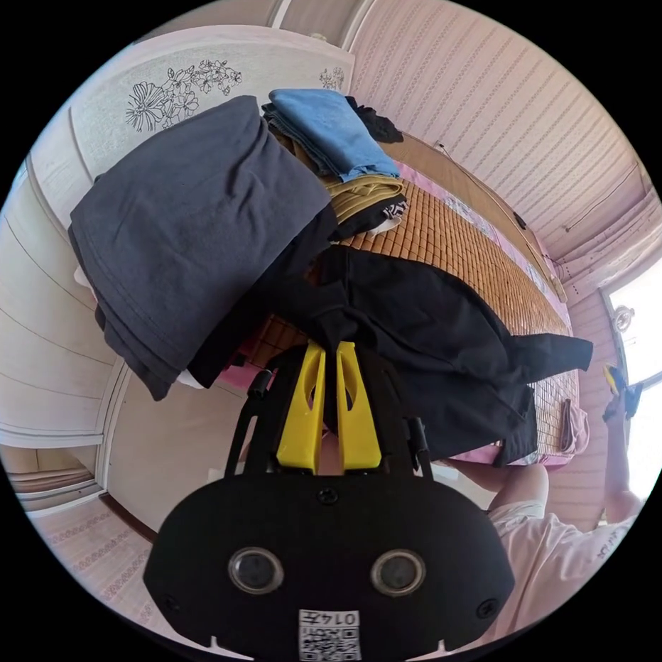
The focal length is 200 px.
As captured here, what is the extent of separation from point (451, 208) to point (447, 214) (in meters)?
0.109

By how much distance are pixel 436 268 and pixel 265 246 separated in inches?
18.78

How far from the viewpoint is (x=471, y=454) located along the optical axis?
39.0 centimetres

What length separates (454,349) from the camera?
411 millimetres

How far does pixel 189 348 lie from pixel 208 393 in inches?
31.09

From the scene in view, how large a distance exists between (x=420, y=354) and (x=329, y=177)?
39.7 cm

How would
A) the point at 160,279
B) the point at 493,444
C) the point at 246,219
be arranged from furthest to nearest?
1. the point at 493,444
2. the point at 246,219
3. the point at 160,279

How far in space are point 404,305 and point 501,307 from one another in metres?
0.516

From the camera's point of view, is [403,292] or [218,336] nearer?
[218,336]

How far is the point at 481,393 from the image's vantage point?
399 millimetres

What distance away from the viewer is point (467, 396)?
0.389 m

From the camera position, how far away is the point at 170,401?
28.39 inches

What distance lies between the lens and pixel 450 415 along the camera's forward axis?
1.207ft

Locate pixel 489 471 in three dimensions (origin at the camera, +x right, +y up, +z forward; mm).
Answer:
(658, -577, 541)

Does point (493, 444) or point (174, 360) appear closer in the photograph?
point (174, 360)

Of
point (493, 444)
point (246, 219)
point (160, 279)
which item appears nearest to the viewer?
point (160, 279)

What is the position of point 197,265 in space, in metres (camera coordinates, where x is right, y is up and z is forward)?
(-0.133, 0.066, 0.169)

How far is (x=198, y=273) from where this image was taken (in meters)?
0.170

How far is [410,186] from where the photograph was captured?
2.318 ft

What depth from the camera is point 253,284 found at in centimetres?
22.1

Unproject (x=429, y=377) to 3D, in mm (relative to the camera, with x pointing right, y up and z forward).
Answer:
(205, -95, 379)

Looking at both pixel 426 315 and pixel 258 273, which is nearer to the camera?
pixel 258 273

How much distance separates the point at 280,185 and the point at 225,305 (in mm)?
182
